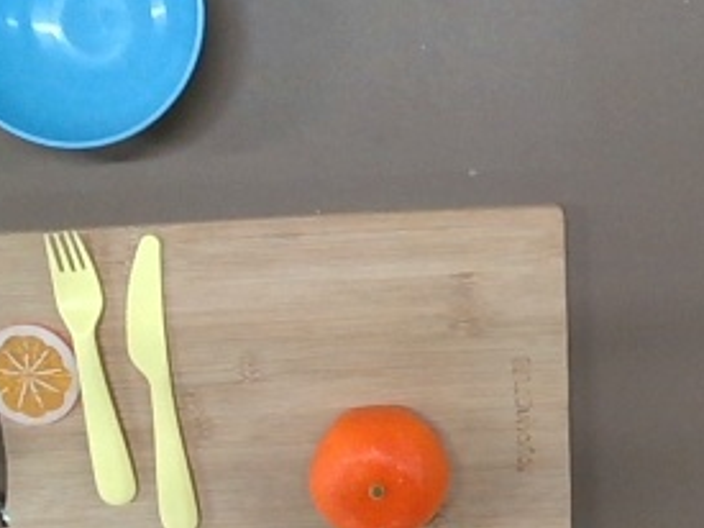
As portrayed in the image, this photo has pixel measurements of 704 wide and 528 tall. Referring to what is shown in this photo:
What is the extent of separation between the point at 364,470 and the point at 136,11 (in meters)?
0.268

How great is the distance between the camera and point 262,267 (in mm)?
557

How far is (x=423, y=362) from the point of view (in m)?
0.558

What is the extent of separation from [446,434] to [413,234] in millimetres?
116

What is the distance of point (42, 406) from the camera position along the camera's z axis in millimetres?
571

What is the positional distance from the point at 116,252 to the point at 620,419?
301mm

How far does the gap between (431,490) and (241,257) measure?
0.540 ft

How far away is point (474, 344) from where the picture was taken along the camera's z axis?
1.823 ft

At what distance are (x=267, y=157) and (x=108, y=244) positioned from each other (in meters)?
0.099

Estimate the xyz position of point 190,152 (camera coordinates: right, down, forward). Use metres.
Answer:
(-0.088, -0.060, 0.563)

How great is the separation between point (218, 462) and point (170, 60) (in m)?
0.224

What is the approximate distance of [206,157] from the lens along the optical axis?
0.562m

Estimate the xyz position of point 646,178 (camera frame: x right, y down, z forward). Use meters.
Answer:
(0.164, -0.048, 0.546)

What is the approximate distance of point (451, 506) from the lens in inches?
22.39

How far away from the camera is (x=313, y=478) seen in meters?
0.527

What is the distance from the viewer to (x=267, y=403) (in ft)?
1.860

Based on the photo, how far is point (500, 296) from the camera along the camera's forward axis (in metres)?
0.551

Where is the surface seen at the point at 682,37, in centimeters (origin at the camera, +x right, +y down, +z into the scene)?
(18.0, -12.3, 53.5)
